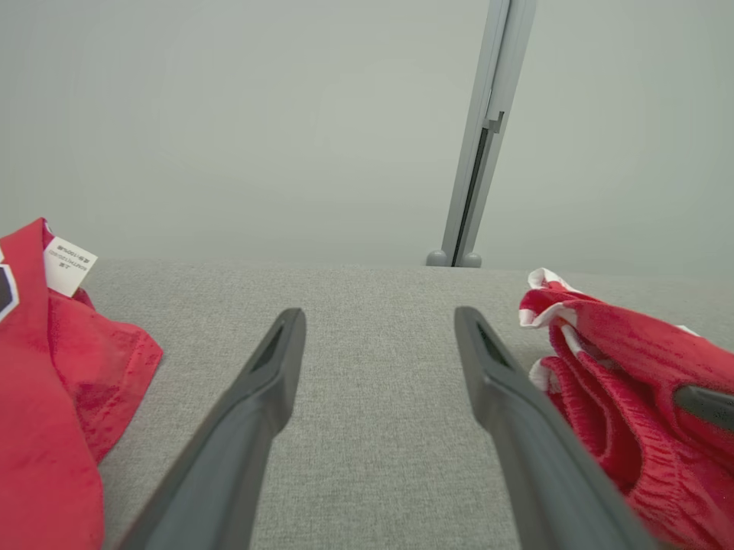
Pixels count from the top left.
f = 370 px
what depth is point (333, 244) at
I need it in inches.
29.5 in
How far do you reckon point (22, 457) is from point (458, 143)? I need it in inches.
26.4 in
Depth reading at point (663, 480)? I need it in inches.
5.6 in
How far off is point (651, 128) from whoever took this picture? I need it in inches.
25.7 in
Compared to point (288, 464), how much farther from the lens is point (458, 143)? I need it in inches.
18.5 in
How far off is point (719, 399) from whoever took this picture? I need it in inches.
5.6 in
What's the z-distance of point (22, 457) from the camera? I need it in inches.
5.9 in
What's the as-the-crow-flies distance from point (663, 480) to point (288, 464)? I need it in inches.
6.9 in
